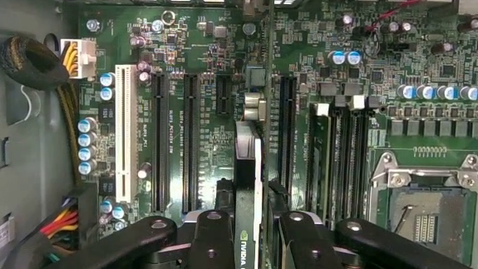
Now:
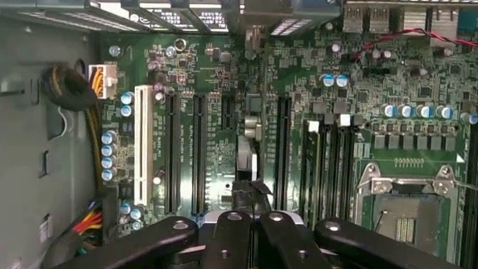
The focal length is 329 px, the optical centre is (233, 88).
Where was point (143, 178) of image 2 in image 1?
[126, 171]
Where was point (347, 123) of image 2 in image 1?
[361, 105]
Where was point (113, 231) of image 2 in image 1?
[92, 233]
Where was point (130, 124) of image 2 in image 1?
[111, 109]
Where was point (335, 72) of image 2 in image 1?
[345, 48]
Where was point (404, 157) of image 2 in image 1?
[424, 146]
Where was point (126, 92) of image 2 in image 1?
[106, 73]
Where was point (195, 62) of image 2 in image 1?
[186, 37]
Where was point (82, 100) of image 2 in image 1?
[50, 77]
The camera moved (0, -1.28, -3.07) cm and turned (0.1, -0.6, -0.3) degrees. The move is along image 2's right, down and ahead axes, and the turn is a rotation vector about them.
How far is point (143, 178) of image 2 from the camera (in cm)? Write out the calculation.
In image 1: (126, 171)
Lens distortion: small
Without the rotation = (126, 171) rotated by (-0.1, 0.6, 0.3) degrees = (129, 171)
Shift in x = 129 − 143 = -14 px
Pixels from centre = 129 − 233 = -104 px
Depth = (focal length × move right − pixels from centre × move ahead) ÷ shift = (329 × 0 − (-104) × (-3.07)) ÷ (-14) = (0 − 319.28) ÷ (-14) = -319.28 ÷ (-14) = 22.8 cm
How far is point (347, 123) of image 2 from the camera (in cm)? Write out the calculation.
In image 1: (361, 105)
Lens distortion: small
Without the rotation = (361, 105) rotated by (-0.1, 0.6, 0.3) degrees = (365, 106)
Shift in x = 365 − 347 = 18 px
Pixels from centre = 365 − 233 = 132 px
Depth = (focal length × move right − pixels from centre × move ahead) ÷ shift = (329 × 0 − 132 × (-3.07)) ÷ 18 = (0 − (-405.24)) ÷ 18 = 405.24 ÷ 18 = 22.5 cm
